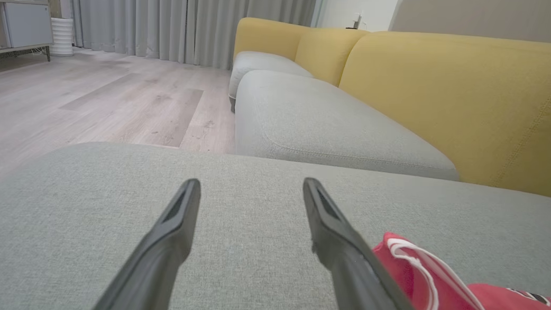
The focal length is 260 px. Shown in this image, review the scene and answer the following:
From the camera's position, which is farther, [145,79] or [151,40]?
[151,40]

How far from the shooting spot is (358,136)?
69.7cm

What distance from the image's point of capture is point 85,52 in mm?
2846

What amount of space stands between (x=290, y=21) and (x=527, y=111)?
3295 millimetres

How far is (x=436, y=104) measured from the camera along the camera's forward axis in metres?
0.895

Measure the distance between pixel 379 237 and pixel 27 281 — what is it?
31.7 centimetres

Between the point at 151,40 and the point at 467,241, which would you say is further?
the point at 151,40

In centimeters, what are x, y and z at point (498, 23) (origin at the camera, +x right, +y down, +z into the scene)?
(86.8, -51.5, 106.3)

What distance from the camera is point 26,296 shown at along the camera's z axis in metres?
0.153

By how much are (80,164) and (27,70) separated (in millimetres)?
2366

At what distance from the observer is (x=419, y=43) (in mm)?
1047

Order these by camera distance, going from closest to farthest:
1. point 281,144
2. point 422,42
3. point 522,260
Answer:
point 522,260
point 281,144
point 422,42

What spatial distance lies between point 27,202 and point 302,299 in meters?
0.287

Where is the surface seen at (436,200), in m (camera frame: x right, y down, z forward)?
(0.238, 0.067, 0.398)

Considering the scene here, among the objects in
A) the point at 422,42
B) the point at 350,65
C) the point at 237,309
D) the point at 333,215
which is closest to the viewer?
the point at 333,215

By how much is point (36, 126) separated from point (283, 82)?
117.1cm

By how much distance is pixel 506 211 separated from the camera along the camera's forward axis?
0.415m

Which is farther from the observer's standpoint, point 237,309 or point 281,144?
point 281,144

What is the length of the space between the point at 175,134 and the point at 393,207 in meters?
1.202

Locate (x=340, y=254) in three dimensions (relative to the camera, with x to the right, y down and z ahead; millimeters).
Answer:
(18, 28, 74)

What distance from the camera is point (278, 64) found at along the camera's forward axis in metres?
1.990

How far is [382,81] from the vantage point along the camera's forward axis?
1.219 m

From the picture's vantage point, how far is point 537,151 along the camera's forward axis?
2.094ft
